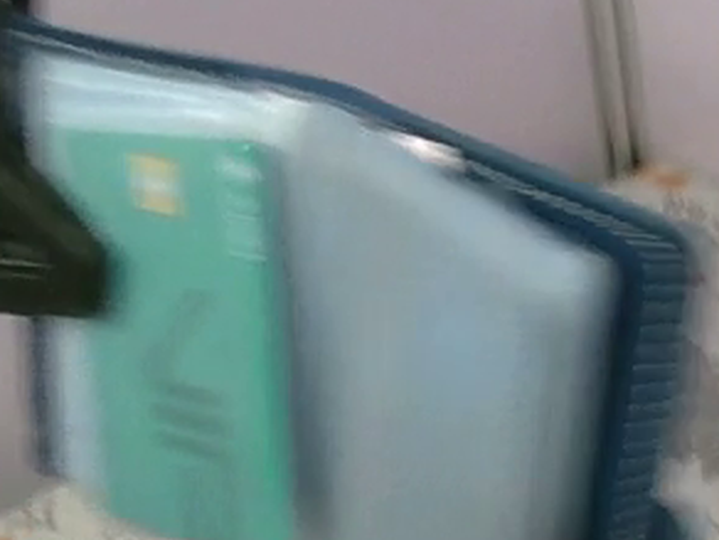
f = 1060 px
- What's the camera depth reading for the spot at pixel (582,260)?
a. 18.9 cm
b. 6.0 cm
c. 8.8 cm
d. 12.9 cm
- d.
- i need the depth for the spot at pixel (277,356)
a. 29.6 cm
b. 19.3 cm
- b.
- How much greater is the camera distance to the spot at pixel (131,393) than to the spot at pixel (565,472)?
a. 4.7 cm
b. 21.7 cm
c. 13.0 cm
d. 7.8 cm
- d.
- Pick the farther one: the spot at pixel (235,403) or the spot at pixel (40,484).
a. the spot at pixel (40,484)
b. the spot at pixel (235,403)
- a.
- Could you estimate how far the spot at pixel (638,94) is from the camera?
a. 172.2 cm
b. 87.4 cm
c. 44.4 cm
- b.
- Checking: how far is the spot at pixel (565,472) from the spot at pixel (131,393)?
a. 16.3 cm
b. 10.7 cm
- b.
